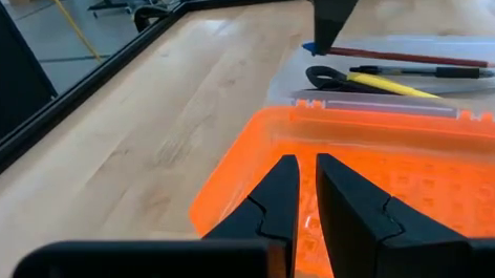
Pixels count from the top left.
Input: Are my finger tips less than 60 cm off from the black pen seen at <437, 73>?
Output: yep
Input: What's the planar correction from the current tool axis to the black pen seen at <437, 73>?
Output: 15.9 cm to the right / 3.3 cm down
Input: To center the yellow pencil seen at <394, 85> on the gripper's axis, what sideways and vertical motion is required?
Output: 10.2 cm to the right / 3.4 cm down
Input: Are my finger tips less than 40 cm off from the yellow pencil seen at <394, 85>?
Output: yep
